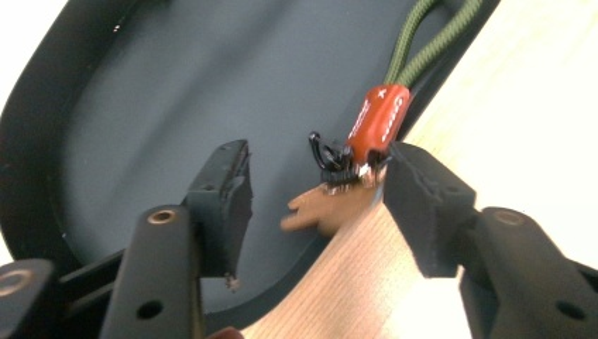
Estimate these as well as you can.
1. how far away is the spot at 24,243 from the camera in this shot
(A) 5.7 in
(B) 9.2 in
A
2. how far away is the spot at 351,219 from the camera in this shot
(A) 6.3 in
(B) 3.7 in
A
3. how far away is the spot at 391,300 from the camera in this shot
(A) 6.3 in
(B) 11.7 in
A
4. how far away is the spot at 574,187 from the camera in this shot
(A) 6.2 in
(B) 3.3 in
A
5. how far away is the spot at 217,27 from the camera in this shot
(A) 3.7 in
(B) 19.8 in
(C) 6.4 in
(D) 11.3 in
C
